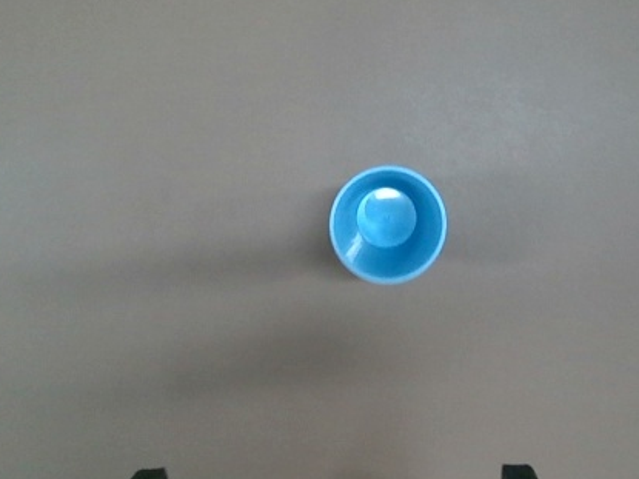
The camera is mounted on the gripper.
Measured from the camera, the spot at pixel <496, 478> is 53.1 centimeters away.
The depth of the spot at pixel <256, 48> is 52.0 centimeters.
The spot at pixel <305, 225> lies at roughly 52.9 centimeters from the camera.
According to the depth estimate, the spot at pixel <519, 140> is 50.2 centimeters from the camera.
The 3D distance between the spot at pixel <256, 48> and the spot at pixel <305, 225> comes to 15.6 centimeters.
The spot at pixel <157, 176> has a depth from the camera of 53.9 centimeters.
